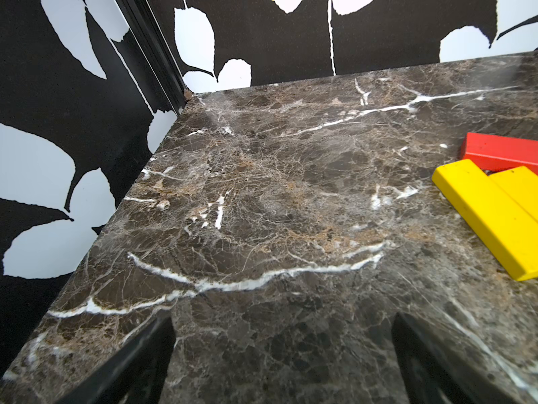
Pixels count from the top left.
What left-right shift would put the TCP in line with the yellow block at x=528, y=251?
6.1 in right
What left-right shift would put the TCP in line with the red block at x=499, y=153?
7.4 in right
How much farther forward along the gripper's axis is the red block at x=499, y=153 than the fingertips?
4.9 in
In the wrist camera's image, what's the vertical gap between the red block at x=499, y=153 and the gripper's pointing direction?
1.2 in up
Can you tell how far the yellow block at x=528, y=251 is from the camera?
5.6 in
